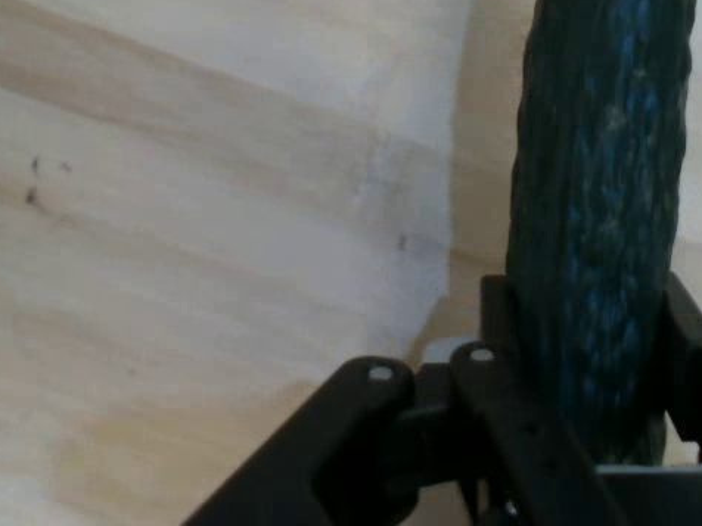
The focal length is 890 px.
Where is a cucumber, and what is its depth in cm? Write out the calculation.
Pixel: (606, 173)
Endpoints: (516, 131), (684, 143)
Size in the image = √((684 − 516)² + (143 − 131)²) = 168 px
Real size ≈ 3.0 cm
Depth = focal length × real size / size in the image = 890 × 3.0 / 168 = 15.9 cm
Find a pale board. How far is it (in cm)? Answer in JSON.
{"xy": [208, 159], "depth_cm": 24.1}
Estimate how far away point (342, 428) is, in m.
0.12
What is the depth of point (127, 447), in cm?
21.9
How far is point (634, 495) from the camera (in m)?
0.11
